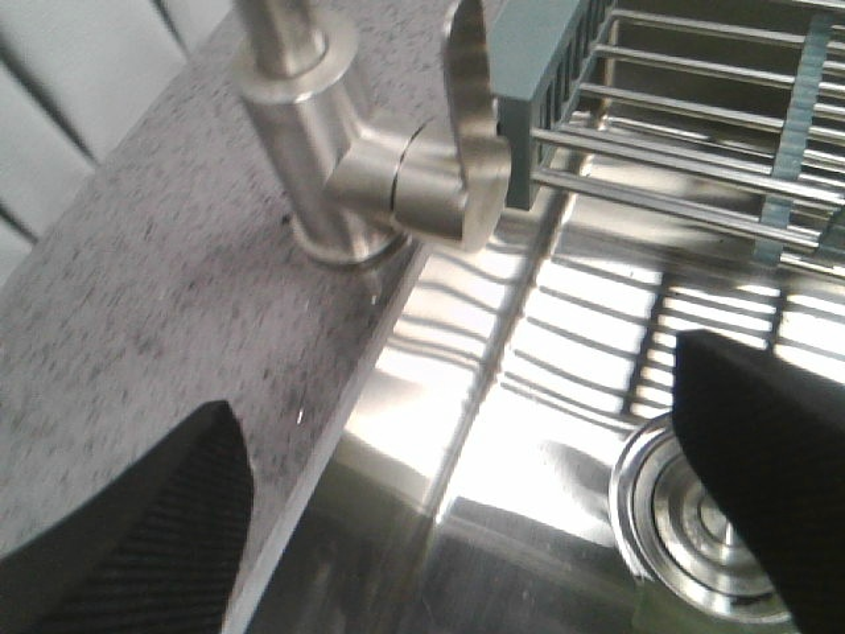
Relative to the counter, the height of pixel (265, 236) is 0.0 cm.
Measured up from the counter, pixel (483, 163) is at 8.3 cm.
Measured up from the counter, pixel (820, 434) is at 16.2 cm.
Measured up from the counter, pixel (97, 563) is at 16.9 cm.
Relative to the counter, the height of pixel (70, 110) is 4.8 cm.
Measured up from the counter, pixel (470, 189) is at 7.6 cm.
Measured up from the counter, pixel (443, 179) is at 7.5 cm.
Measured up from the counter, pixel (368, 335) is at 0.0 cm.
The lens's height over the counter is 23.8 cm.
